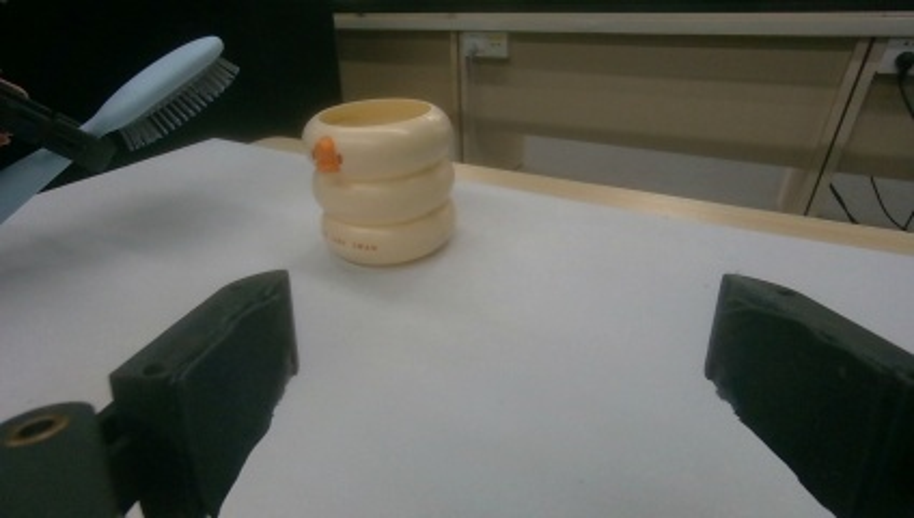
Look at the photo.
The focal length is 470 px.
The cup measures 9.6 centimetres across.
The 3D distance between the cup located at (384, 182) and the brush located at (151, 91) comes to 20.7 centimetres.
